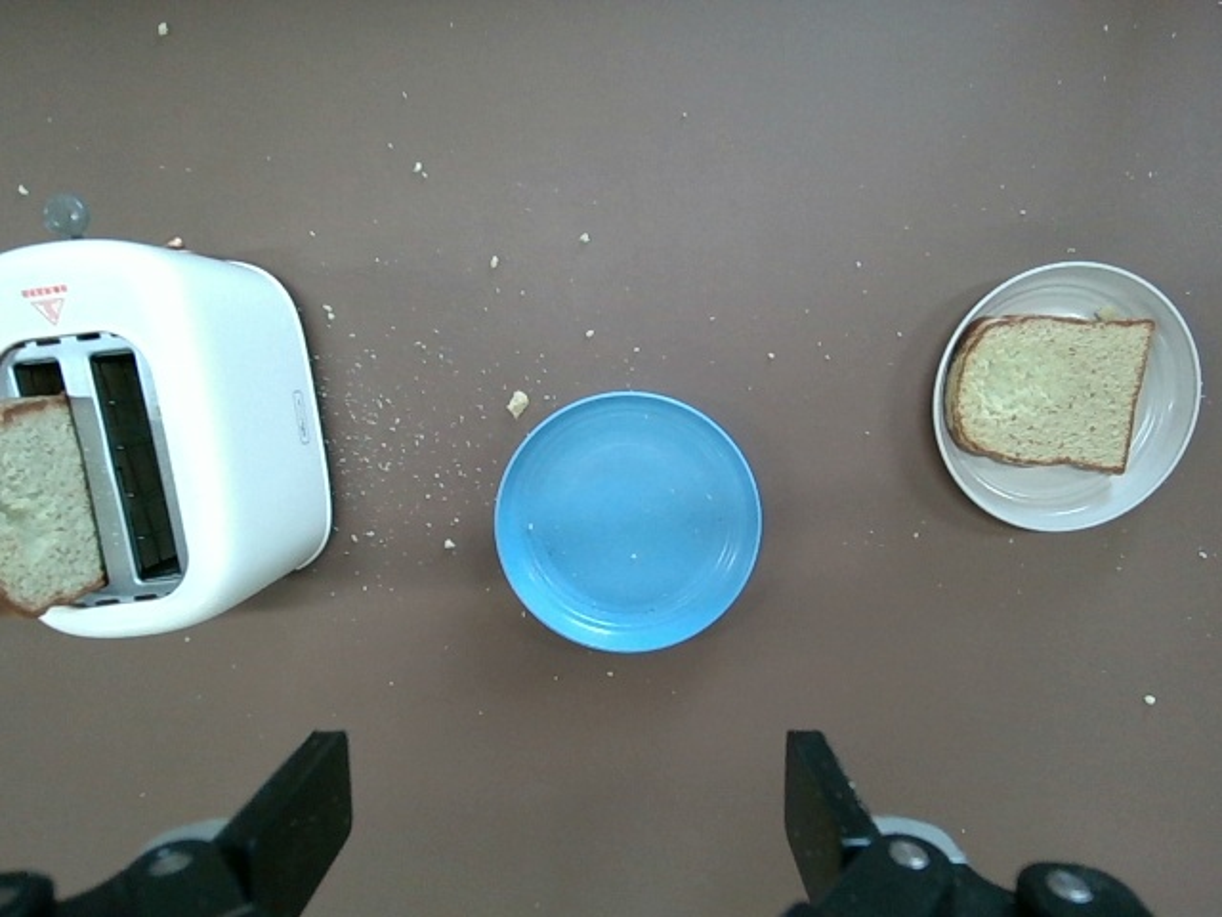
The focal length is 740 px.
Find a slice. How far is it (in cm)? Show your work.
Location: (1041, 386)
Endpoints: (947, 378), (1137, 397)
Span in the image = sqrt((1137 - 947)^2 + (397 - 378)^2) = 191 px
Physical span: about 14.2 cm
Distance = focal length * physical span / span in the image = 740 * 14.2 / 191 = 55.0 cm
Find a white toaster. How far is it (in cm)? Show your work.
Location: (176, 354)
Endpoints: (130, 243), (199, 621)
Span in the image = sqrt((199 - 130)^2 + (621 - 243)^2) = 384 px
Physical span: about 21.1 cm
Distance = focal length * physical span / span in the image = 740 * 21.1 / 384 = 40.7 cm
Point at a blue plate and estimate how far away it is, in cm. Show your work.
Location: (631, 520)
Endpoints: (495, 521), (760, 521)
Span in the image = 760 - 495 = 265 px
Physical span: about 19.8 cm
Distance = focal length * physical span / span in the image = 740 * 19.8 / 265 = 55.3 cm
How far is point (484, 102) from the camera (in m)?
0.530
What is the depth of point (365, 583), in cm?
58.1
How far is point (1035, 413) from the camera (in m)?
0.543
